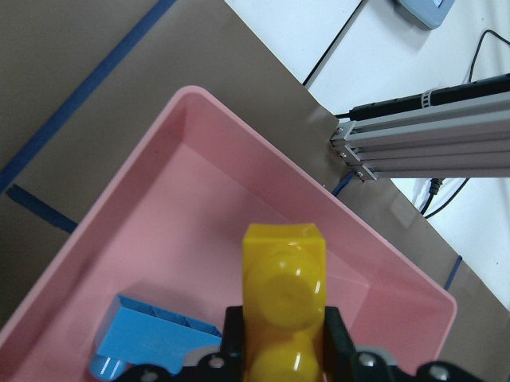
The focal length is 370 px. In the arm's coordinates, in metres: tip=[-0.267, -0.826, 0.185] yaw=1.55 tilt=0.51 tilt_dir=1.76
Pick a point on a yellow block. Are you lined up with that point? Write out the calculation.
Yellow block: pixel (284, 256)
Spot straight below the gripper: (285, 324)
Error right in the image ≈ -0.015 m
Error up in the image ≈ 0.035 m
Image right, in the arm's axes = (cos(yaw), sin(yaw)) = (cos(1.55), sin(1.55)) = (0.021, 1.000)
Image up, in the arm's axes = (-sin(yaw), cos(yaw)) = (-1.000, 0.021)
Move = error right · image right + error up · image up = -0.015 · (0.021, 1.000) + 0.035 · (-1.000, 0.021) = (-0.035, -0.014) m
Goal = tip + move = (-0.267, -0.826) + (-0.035, -0.014) = (-0.302, -0.840) m
Distance to move = √((-0.035)² + (-0.014)²) = 0.038 m
Lined up (within 0.02 m)? 0.038 ≥ 0.02, so no
